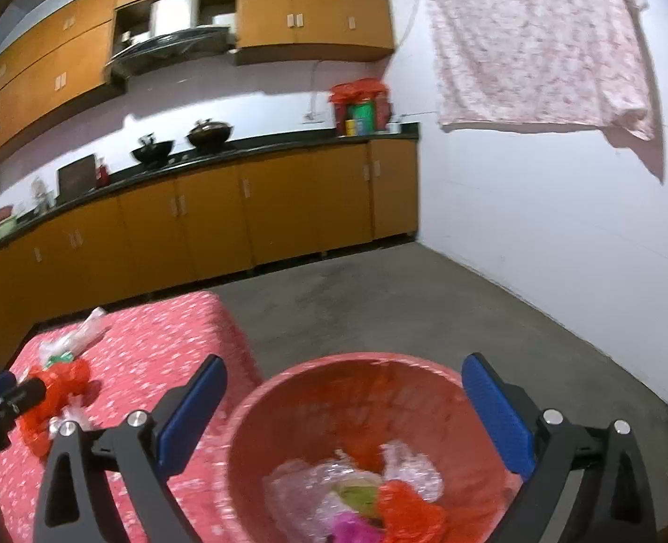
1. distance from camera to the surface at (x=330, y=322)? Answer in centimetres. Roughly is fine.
128
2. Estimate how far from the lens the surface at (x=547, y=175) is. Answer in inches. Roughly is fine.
36
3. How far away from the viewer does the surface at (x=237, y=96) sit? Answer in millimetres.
1765
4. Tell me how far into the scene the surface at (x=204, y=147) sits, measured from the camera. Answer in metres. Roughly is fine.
1.58
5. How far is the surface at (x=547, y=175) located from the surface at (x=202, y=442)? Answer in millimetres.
1362
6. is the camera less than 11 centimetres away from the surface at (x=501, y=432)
Yes.
